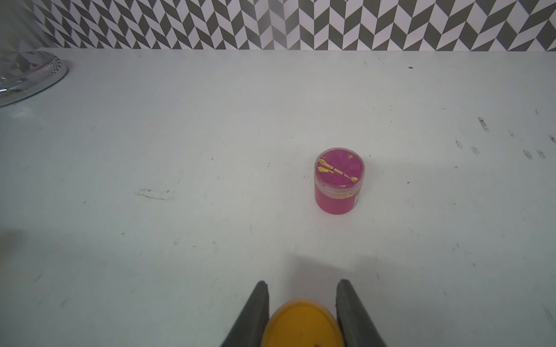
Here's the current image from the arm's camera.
Q1. To touch the pink paint jar, would the camera have to travel farther than the yellow lid is from it?
A1. Yes

Q2. If each object's y is its pixel distance from the top edge of the image, which is farther from zero, the pink paint jar or the yellow lid?
A2. The yellow lid

